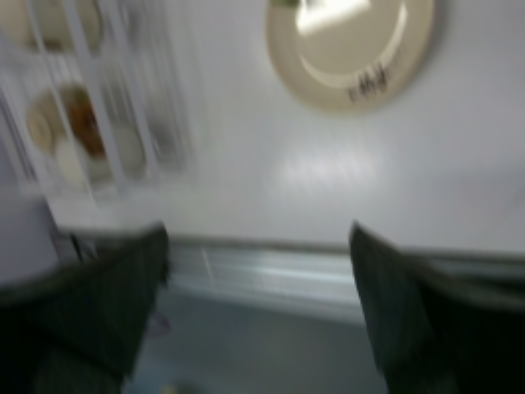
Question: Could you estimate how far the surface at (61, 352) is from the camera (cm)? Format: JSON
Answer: {"answer_cm": 7.6}

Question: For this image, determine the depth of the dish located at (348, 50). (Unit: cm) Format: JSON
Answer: {"answer_cm": 30.6}

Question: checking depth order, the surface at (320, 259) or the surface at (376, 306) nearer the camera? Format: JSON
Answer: {"answer": "surface at (376, 306)"}

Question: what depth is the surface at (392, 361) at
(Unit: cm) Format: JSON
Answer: {"answer_cm": 10.0}

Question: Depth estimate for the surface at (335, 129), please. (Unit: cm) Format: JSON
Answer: {"answer_cm": 34.3}

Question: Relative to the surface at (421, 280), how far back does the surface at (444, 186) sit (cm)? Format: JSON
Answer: {"answer_cm": 22.2}

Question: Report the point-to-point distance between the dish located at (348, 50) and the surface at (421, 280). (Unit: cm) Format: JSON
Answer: {"answer_cm": 27.5}

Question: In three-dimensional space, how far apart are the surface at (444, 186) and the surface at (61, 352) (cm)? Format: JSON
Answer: {"answer_cm": 32.2}

